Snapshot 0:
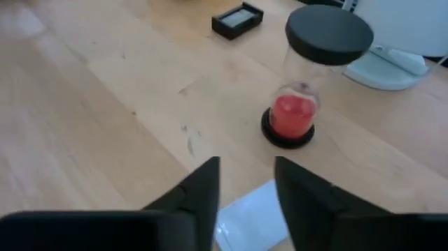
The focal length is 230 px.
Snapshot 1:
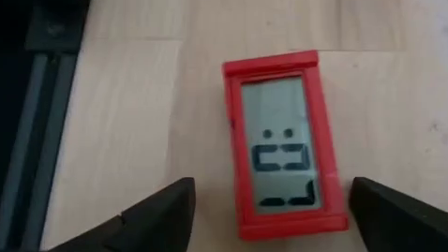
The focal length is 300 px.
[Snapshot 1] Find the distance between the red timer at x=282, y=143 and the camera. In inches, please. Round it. 4 inches.
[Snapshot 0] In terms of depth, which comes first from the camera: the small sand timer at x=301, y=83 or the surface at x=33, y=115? The small sand timer at x=301, y=83.
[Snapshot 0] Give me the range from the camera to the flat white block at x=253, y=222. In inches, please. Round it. 6 inches.
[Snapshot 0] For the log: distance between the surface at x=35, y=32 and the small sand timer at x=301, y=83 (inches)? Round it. 12 inches.
